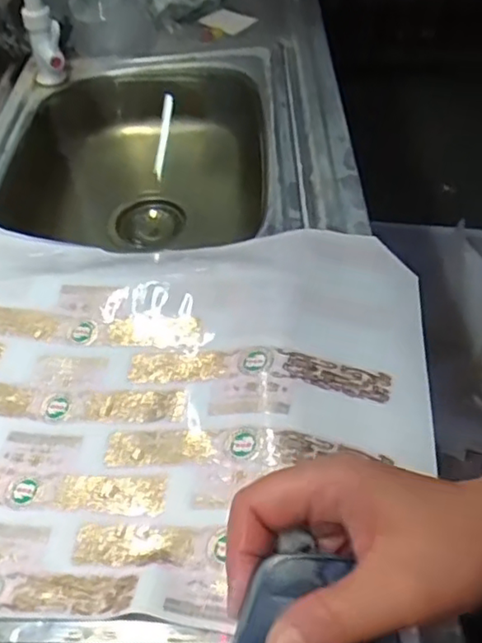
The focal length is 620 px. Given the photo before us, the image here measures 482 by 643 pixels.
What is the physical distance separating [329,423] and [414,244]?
80.1cm

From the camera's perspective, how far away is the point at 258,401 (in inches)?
16.70

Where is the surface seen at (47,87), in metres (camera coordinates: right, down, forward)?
(-0.264, -0.317, 0.829)

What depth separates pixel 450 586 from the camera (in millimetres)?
237

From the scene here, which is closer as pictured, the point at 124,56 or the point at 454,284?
the point at 124,56

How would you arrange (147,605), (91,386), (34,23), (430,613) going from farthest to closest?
(34,23) > (91,386) > (147,605) > (430,613)

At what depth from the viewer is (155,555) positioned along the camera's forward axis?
36.6 centimetres

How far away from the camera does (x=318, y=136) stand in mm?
683

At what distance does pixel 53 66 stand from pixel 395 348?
582mm

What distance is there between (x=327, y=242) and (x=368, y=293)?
63 millimetres

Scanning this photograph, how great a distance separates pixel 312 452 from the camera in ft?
1.298

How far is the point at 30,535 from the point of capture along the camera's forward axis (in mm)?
383

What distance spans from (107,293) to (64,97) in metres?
0.463

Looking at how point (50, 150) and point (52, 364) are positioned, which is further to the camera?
point (50, 150)

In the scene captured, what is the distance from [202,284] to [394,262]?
16.6 cm

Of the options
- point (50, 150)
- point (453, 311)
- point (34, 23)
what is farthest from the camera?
point (453, 311)

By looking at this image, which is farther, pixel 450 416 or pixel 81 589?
pixel 450 416

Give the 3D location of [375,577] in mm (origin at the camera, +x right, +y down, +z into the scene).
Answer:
(51, 97, 239)

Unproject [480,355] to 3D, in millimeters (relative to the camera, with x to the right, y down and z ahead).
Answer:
(414, 60, 1104)

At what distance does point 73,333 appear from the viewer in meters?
0.493

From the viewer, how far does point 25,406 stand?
45.5 centimetres

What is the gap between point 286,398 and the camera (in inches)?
16.64

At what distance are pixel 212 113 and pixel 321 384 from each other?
531 millimetres
